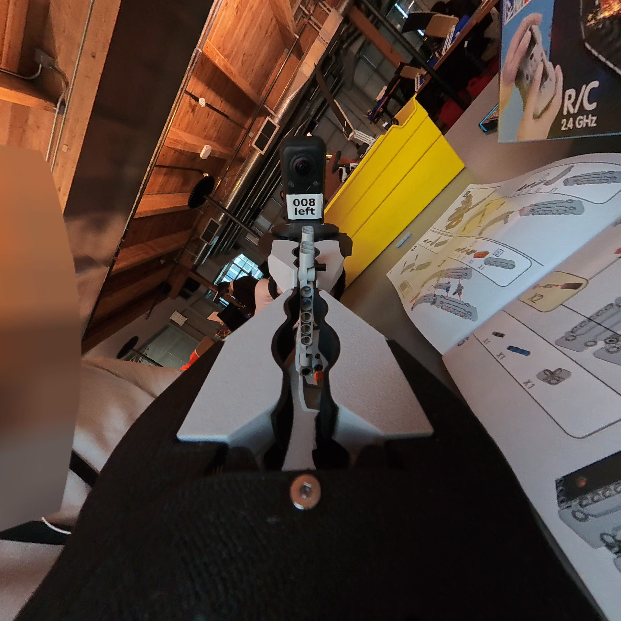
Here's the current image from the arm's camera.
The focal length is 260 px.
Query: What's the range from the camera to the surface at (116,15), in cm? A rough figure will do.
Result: I'd say 208 centimetres.
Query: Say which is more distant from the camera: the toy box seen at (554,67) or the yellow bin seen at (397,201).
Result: Farther: the yellow bin
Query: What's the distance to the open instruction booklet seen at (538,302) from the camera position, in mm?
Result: Estimated at 119 millimetres.
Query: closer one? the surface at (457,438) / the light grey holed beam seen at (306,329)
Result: The surface at (457,438) is closer.
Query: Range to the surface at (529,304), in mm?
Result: The camera is 122 millimetres from the surface at (529,304).
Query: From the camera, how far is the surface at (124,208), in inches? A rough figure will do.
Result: Close to 114 inches.
